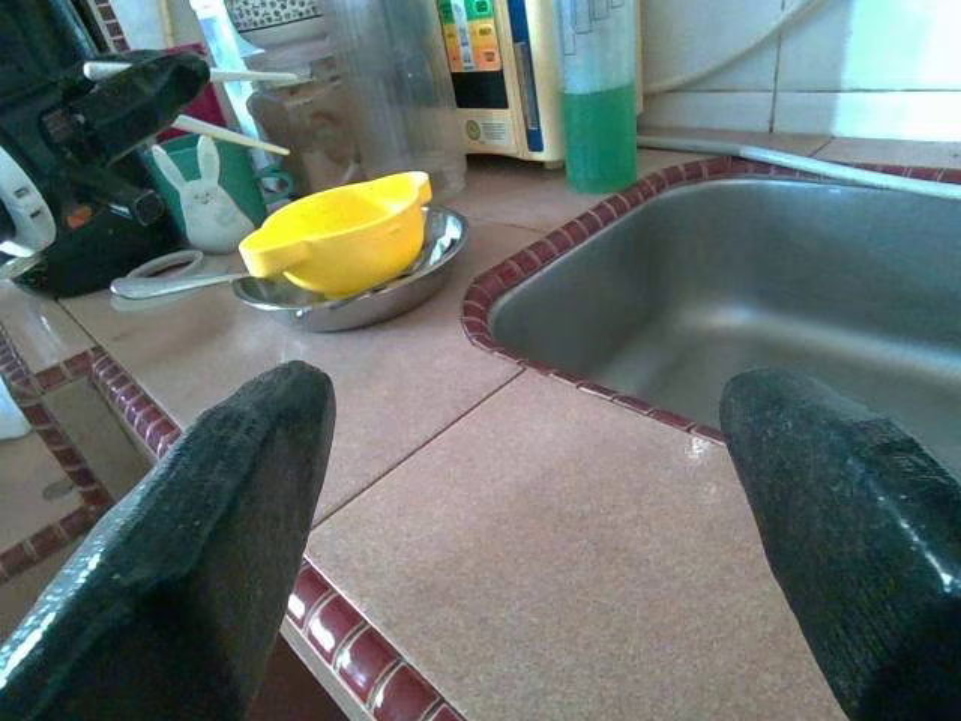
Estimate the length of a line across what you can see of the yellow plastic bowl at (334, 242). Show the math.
True size ≈ 11.3 cm
Edges: (246, 263), (423, 222)
Apparent size = sqrt((423 - 246)^2 + (263 - 222)^2) = 182 px
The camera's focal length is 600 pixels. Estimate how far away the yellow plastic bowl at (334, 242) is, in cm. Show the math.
Distance from the camera = focal length * true size / apparent size = 600 * 11.3 / 182 = 37.3 cm
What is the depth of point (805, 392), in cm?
8.3
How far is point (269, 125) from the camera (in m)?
0.57
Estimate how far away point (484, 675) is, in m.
0.18
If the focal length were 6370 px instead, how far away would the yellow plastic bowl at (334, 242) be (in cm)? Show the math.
Distance from the camera = focal length * true size / apparent size = 6370 * 11.3 / 182 = 395.5 cm
